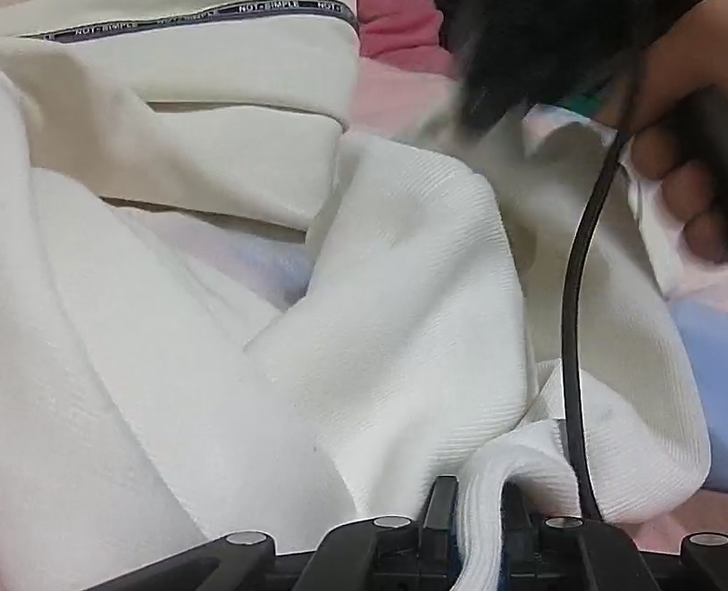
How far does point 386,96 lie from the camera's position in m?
0.578

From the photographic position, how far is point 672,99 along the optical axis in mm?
186

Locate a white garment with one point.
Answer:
(132, 247)

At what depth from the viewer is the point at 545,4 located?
0.206 metres

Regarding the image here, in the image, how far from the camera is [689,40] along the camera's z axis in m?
0.173

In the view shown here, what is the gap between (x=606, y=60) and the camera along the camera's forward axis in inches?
8.00

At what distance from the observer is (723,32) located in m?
0.163
